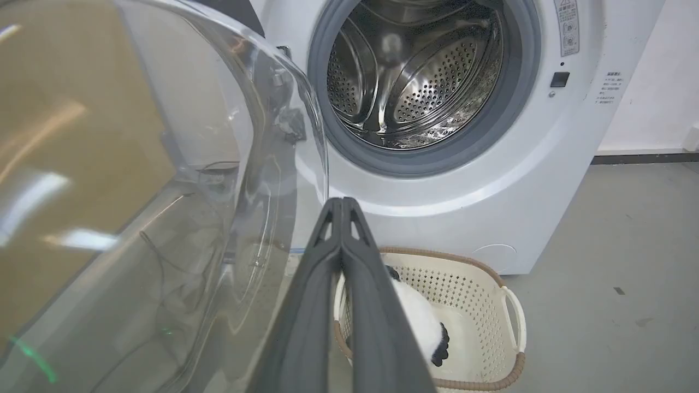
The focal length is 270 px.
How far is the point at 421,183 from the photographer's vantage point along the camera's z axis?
1.657 feet

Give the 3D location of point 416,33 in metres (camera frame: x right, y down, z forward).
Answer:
(0.175, -0.394, 0.664)

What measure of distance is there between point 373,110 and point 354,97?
7.1 cm

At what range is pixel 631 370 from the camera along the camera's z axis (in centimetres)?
47.4

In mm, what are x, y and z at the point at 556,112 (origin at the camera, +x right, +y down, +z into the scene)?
(333, -123, 414)

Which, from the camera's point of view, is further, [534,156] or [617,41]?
[534,156]

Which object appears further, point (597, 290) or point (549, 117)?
point (597, 290)

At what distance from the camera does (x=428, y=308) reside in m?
0.493

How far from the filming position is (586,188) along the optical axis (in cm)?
92.1

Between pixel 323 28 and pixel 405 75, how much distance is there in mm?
433

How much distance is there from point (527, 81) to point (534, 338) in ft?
1.703

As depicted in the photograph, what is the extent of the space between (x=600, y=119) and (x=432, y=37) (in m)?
0.419

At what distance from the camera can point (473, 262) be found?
529 millimetres

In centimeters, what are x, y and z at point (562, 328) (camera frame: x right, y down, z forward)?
(46.8, 30.1, 55.8)

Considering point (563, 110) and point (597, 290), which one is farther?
point (597, 290)

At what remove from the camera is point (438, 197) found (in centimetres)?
51.9

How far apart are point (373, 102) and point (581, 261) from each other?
71.6 cm

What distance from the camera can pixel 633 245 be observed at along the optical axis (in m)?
0.711

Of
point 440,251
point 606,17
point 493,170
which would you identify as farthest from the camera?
point 440,251

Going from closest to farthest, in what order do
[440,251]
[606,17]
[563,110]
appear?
[606,17] < [563,110] < [440,251]

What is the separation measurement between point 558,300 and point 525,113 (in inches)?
18.79

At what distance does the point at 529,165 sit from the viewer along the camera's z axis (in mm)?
460

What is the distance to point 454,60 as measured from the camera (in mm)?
681
